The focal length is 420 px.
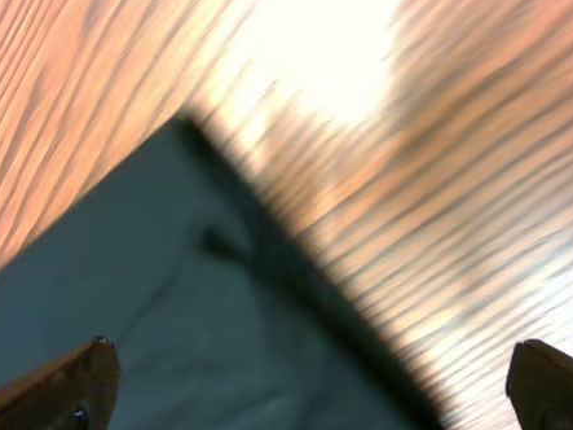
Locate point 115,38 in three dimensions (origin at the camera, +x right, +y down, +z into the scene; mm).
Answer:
(-66, -69, 166)

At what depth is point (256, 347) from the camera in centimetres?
19.6

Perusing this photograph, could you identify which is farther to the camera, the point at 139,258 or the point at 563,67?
the point at 139,258

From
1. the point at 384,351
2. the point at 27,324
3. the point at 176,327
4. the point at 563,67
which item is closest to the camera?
the point at 563,67

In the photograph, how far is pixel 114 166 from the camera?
18.5 cm

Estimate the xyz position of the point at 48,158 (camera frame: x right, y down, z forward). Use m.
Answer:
(-0.106, -0.025, 0.193)

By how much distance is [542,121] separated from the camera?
0.441ft

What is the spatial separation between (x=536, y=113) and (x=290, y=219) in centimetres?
9.7

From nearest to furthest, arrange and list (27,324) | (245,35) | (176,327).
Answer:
(245,35)
(176,327)
(27,324)

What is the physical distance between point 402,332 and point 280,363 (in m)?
0.059

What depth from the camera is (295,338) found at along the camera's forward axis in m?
0.189

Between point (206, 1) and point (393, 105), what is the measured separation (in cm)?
7.7

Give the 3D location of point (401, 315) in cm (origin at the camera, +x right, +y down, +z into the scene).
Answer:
(4.8, 4.1, 17.2)

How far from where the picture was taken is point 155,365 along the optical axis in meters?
0.216

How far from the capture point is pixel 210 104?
164 mm

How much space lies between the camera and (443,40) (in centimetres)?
13.5

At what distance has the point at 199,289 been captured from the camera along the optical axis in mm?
194

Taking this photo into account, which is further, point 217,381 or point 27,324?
point 27,324

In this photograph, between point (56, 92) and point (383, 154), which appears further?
point (56, 92)

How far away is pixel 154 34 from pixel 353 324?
141 millimetres

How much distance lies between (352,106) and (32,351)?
0.215m

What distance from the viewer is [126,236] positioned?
19.5 cm

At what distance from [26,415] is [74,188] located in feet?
0.471
